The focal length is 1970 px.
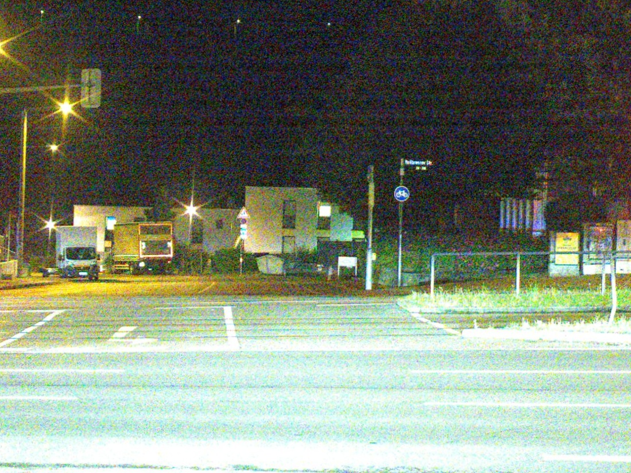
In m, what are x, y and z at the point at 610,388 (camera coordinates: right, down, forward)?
(2.82, 1.44, 18.80)

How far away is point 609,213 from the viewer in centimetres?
6110

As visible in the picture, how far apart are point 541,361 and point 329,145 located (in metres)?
55.0

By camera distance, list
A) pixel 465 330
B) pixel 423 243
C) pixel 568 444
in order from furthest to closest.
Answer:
pixel 423 243, pixel 465 330, pixel 568 444

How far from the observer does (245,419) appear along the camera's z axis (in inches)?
620

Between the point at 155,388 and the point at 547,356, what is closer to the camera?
the point at 155,388

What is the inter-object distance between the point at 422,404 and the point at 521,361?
15.5 ft

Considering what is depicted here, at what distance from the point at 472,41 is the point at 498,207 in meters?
13.5

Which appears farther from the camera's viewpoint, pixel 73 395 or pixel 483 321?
pixel 483 321

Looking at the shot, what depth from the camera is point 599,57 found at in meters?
51.7

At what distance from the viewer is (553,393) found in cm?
1839

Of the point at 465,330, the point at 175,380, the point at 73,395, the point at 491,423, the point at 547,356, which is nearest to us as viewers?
the point at 491,423

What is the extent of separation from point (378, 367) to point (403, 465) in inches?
304

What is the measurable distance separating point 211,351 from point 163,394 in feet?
18.6

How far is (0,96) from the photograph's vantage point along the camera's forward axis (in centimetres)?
5225

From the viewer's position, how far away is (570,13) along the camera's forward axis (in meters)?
53.2

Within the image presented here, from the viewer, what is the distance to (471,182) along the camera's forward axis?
59184mm

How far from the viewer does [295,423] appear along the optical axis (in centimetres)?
1547

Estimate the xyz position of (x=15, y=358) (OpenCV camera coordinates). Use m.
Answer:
(-3.47, 1.40, 22.77)

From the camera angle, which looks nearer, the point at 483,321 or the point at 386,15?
the point at 483,321

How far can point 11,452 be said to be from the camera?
13365 mm

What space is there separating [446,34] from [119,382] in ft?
134

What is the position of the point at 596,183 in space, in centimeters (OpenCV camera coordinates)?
(904, -170, 6323)
